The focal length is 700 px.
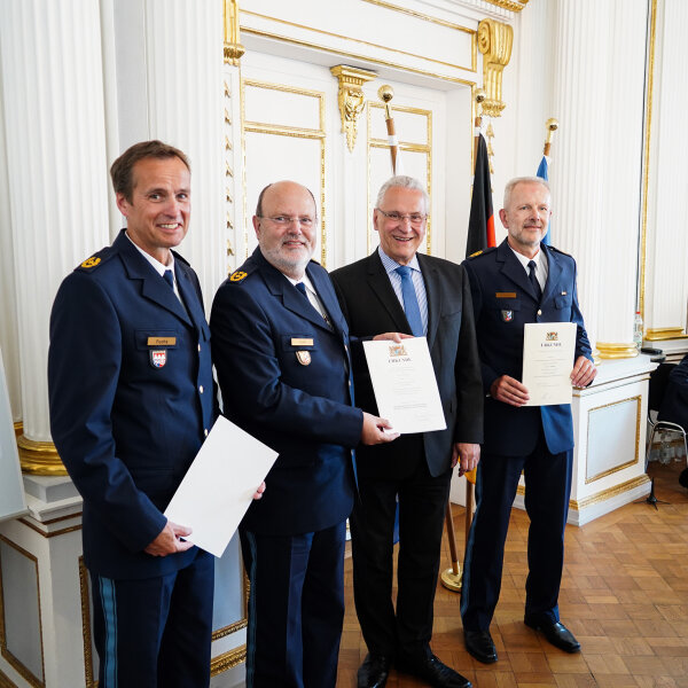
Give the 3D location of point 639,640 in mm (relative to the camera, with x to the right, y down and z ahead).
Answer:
(1193, 1198, 2834)

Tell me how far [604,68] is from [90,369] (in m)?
3.85

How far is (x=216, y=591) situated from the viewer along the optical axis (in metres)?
2.44

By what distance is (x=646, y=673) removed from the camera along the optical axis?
2598mm

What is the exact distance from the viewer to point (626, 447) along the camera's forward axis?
4.46 metres

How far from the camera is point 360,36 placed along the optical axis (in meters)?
3.67

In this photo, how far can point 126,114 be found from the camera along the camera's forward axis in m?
2.31

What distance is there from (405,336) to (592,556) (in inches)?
84.4

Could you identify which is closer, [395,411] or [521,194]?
[395,411]

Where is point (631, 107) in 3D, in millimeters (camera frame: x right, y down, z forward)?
(1833, -1511, 4477)

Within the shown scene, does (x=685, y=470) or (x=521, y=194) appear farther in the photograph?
(x=685, y=470)

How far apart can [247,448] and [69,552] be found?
769 mm

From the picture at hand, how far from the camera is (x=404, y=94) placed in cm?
420

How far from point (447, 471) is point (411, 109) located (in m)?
2.61

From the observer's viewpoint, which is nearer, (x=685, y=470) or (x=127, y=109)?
(x=127, y=109)

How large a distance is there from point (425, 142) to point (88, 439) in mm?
3385

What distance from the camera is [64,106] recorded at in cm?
204

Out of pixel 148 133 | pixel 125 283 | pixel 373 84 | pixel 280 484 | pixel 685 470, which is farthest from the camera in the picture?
pixel 685 470

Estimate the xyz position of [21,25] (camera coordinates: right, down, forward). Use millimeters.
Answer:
(-913, -900, 1983)

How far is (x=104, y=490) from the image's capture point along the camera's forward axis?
152cm

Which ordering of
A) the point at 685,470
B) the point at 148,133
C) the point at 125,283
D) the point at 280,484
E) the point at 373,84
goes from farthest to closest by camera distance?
1. the point at 685,470
2. the point at 373,84
3. the point at 148,133
4. the point at 280,484
5. the point at 125,283

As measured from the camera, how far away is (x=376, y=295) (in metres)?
2.35

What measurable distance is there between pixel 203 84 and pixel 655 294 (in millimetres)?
4216
